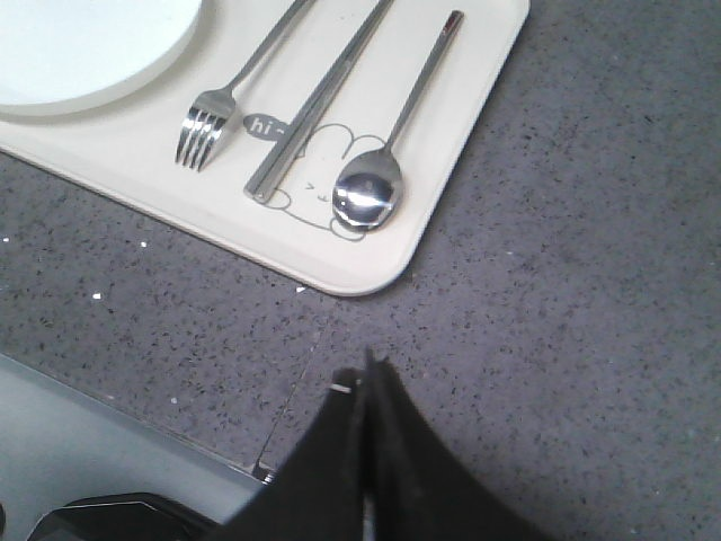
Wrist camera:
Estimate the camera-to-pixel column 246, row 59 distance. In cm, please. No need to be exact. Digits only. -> 36
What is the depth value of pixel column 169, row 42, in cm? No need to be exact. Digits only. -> 34
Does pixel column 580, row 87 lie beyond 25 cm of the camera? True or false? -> True.
